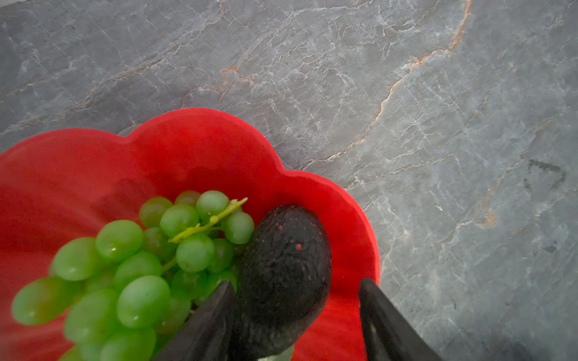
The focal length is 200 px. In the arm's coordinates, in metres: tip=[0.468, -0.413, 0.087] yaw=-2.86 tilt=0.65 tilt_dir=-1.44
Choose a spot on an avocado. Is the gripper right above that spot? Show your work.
Avocado: at (286, 261)
Where the gripper would land: (289, 294)
Offset right in the image ≈ -0.003 m
Offset up in the image ≈ 0.016 m
Image right, in the arm's axes = (cos(yaw), sin(yaw)) = (cos(-2.86), sin(-2.86)) = (-0.961, -0.278)
Image up, in the arm's axes = (-sin(yaw), cos(yaw)) = (0.278, -0.961)
Move = offset right × image right + offset up × image up = -0.003 × (-0.961, -0.278) + 0.016 × (0.278, -0.961) = (0.007, -0.015) m
New position = tip + move = (0.468, -0.413) + (0.007, -0.015) = (0.475, -0.428) m
Length of the move = √(0.007² + (-0.015)²) = 0.017 m
Lined up (within 0.02 m)? 0.017 < 0.02, so yes
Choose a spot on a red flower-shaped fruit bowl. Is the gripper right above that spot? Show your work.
Red flower-shaped fruit bowl: at (79, 178)
Where the gripper would land: (289, 294)
Offset right in the image ≈ -0.121 m
Offset up in the image ≈ 0.055 m
Image right, in the arm's axes = (cos(yaw), sin(yaw)) = (cos(-2.86), sin(-2.86)) = (-0.961, -0.278)
Image up, in the arm's axes = (-sin(yaw), cos(yaw)) = (0.278, -0.961)
Move = offset right × image right + offset up × image up = -0.121 × (-0.961, -0.278) + 0.055 × (0.278, -0.961) = (0.132, -0.019) m
New position = tip + move = (0.468, -0.413) + (0.132, -0.019) = (0.600, -0.432) m
Length of the move = √(0.132² + (-0.019)²) = 0.133 m
Lined up (within 0.02 m)? 0.133 ≥ 0.02, so no
